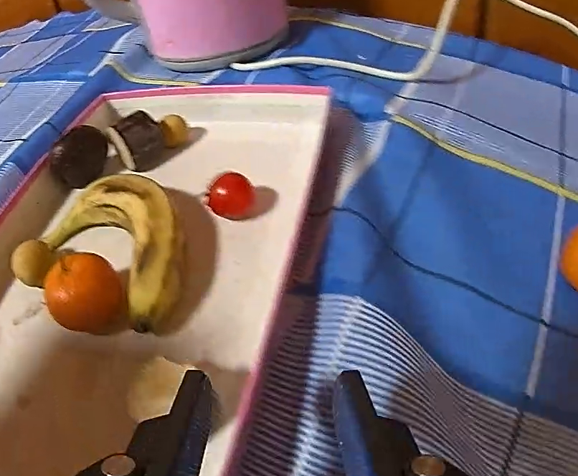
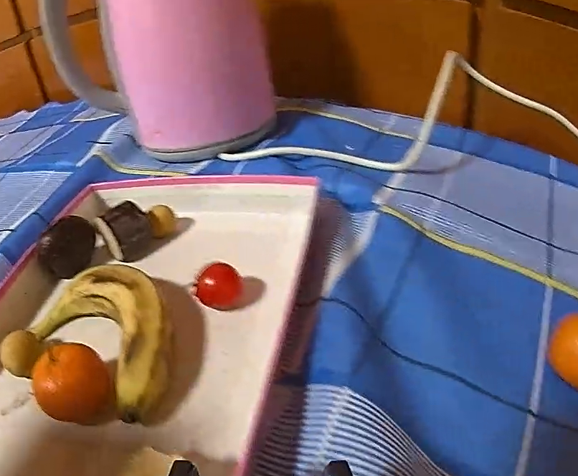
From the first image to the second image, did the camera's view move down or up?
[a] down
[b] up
b
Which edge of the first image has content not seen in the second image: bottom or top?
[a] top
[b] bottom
b
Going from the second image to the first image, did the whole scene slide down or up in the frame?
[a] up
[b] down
a
